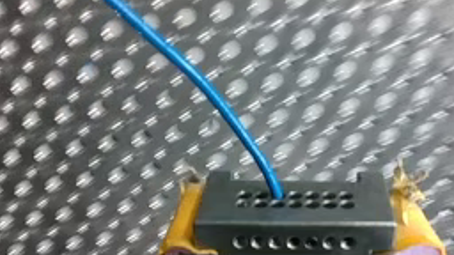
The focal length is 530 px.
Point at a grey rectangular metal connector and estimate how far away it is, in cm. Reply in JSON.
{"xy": [332, 216], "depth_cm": 11.7}
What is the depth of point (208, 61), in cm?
28.8
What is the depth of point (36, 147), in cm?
31.3
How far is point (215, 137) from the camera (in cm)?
30.4
